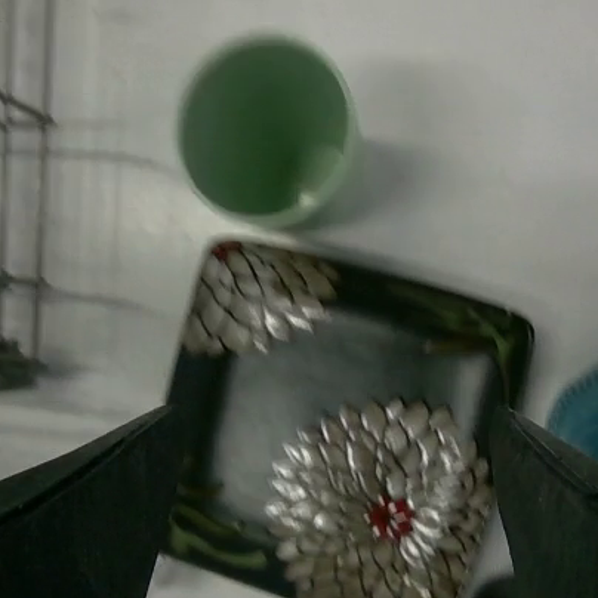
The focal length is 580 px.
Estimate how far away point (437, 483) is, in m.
0.332
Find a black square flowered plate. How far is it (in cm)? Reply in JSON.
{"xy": [338, 387], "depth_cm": 34.0}
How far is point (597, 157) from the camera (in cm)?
32.2
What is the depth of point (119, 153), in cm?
36.1
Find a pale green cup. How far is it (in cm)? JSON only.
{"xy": [270, 135], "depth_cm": 30.7}
